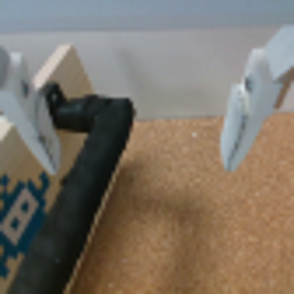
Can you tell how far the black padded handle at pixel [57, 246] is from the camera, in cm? 21.6
